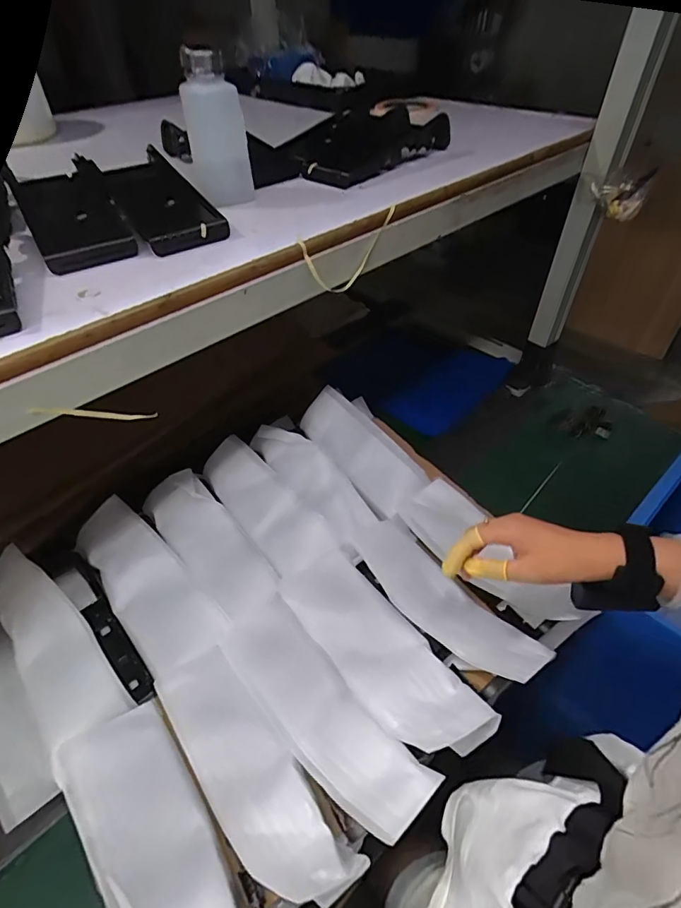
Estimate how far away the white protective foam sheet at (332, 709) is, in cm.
45.0
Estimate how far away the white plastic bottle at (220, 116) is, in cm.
47.2
